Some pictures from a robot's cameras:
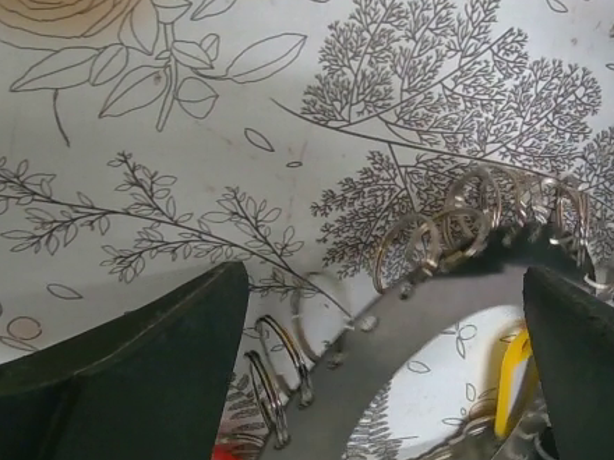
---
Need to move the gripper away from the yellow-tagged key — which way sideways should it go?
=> left
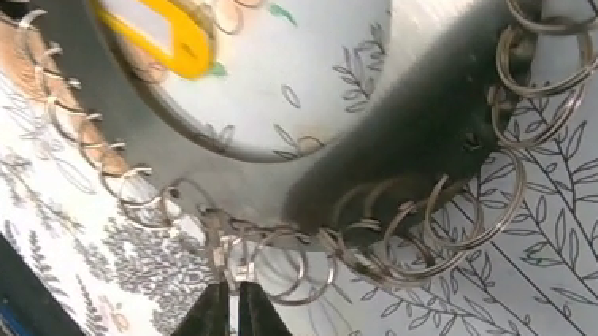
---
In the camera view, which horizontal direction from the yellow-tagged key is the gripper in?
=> right
